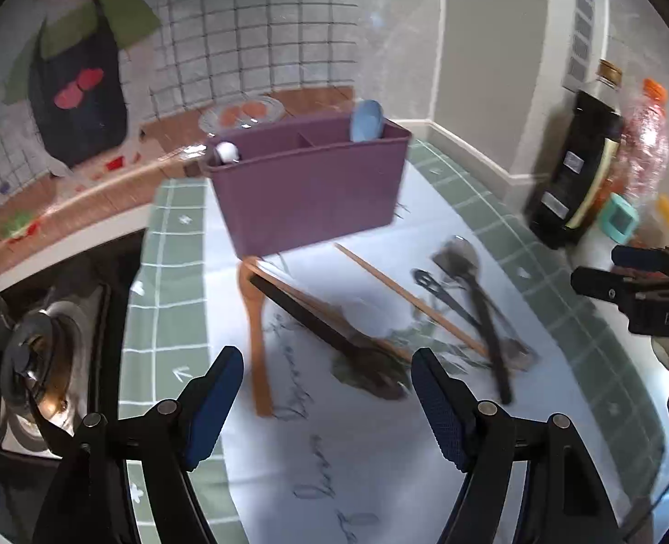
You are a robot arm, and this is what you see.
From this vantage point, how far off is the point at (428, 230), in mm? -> About 306 millimetres
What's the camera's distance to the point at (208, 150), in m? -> About 0.219 metres
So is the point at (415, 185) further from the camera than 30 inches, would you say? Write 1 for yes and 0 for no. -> 0
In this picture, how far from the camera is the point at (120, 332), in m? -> About 0.205 metres
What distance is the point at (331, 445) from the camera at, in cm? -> About 16.3 centimetres
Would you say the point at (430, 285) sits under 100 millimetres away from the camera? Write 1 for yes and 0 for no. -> 0
